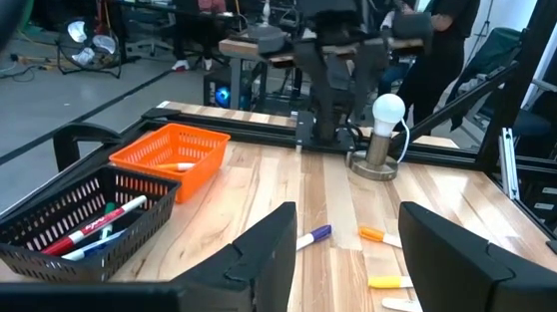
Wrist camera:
Input: Which would a vertical shutter slit moving right-to-left across the frame expose last, the purple-capped marker near (320, 233) or the white-capped marker near (406, 305)? Format: JSON
Output: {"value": "the purple-capped marker"}
Input: Does nudging the purple-capped marker near (320, 233) on its left side, as the camera sees it, move it farther or closer, relative to the white-capped marker near (406, 305)? Format: JSON
Output: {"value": "closer"}
Input: Suppose the planner flips the frame vertically. Which side, left or right, holds the yellow marker near (377, 282)? Format: JSON
Output: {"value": "right"}
Input: If the yellow marker near (377, 282) is the target, is a rightward correction in the camera view the wrong move? Format: JSON
Output: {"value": "no"}
